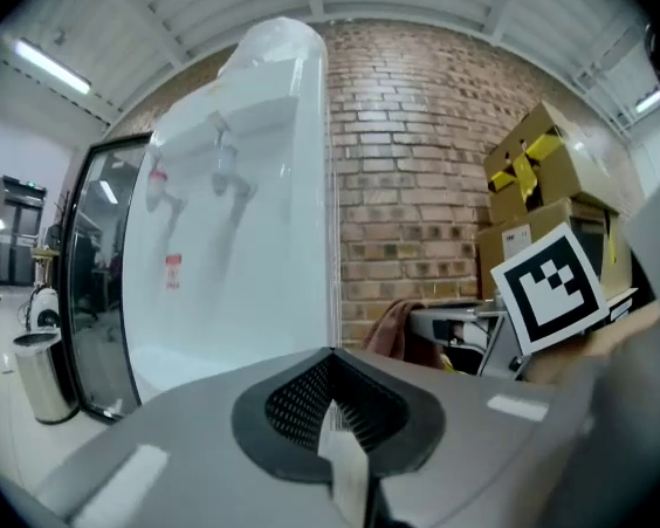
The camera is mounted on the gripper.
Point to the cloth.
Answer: (391, 328)
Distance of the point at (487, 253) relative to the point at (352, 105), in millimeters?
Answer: about 749mm
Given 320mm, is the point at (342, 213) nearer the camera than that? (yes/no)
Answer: no
